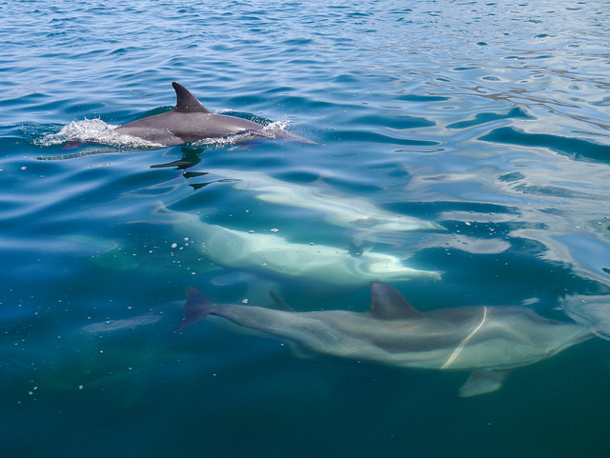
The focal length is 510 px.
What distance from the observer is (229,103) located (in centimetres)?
1130

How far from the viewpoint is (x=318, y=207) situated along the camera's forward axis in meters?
6.29

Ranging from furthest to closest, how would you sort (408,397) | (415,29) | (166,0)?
(166,0), (415,29), (408,397)

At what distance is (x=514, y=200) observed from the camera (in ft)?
20.1

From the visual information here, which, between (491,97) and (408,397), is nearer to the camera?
(408,397)

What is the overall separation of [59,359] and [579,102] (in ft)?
34.7

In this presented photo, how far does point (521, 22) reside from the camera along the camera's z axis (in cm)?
2017

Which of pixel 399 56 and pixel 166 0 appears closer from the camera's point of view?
pixel 399 56

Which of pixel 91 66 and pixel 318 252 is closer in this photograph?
pixel 318 252

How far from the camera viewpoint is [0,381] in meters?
3.56

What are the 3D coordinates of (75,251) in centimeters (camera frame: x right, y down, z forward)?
(-236, 24, 526)

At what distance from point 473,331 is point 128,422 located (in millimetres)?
2583

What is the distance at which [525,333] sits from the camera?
154 inches

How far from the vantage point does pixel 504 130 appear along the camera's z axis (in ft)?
28.7

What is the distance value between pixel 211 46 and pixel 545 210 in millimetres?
15440

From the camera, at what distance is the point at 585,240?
5117 mm

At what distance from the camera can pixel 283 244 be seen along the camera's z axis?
18.3ft

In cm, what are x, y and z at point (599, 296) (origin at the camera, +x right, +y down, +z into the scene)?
(245, 56, 425)

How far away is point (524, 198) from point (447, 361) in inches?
125

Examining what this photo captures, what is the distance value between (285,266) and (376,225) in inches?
49.1

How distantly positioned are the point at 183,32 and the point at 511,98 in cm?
1489

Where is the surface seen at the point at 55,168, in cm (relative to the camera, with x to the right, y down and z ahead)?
(-378, -93, 775)

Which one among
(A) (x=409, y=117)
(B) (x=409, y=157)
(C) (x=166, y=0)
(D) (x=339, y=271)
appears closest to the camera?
(D) (x=339, y=271)
